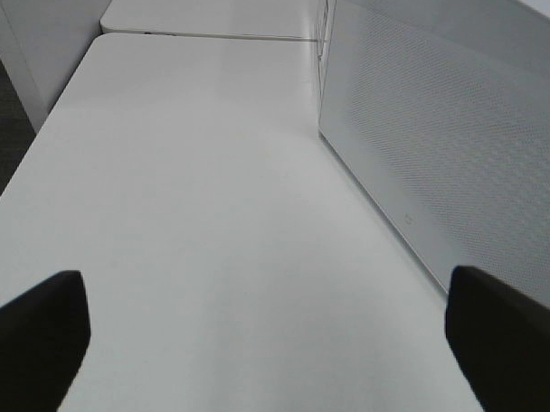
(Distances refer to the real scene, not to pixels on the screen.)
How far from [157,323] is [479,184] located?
27.1 cm

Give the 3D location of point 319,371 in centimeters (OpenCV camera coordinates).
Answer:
(3.4, 12.7, 35.1)

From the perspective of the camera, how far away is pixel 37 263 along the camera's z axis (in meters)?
0.410

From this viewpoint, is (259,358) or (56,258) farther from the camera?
(56,258)

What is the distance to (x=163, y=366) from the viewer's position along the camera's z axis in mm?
353

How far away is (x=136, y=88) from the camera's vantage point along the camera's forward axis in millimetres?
582

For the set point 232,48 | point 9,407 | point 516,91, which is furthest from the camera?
point 232,48

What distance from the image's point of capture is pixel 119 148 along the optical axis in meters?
0.508

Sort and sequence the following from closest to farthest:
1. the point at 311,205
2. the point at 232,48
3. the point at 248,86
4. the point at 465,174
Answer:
the point at 465,174, the point at 311,205, the point at 248,86, the point at 232,48

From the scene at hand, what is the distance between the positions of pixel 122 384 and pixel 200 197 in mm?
190

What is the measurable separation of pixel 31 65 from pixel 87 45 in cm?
16.2

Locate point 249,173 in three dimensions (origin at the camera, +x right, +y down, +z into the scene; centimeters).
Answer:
(-2.8, -3.6, 48.6)

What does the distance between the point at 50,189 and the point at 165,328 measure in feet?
0.690

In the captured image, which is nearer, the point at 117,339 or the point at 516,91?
the point at 516,91

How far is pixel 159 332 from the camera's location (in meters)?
0.370

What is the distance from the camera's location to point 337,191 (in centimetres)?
46.9

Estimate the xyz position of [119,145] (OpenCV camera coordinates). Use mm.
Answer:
(-179, -71, 513)

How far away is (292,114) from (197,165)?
0.460 feet

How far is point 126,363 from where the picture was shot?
354 millimetres

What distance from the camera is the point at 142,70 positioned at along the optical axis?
60.7 cm

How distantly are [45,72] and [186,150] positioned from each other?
20.3cm

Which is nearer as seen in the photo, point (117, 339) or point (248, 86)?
point (117, 339)

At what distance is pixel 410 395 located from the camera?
0.342 metres
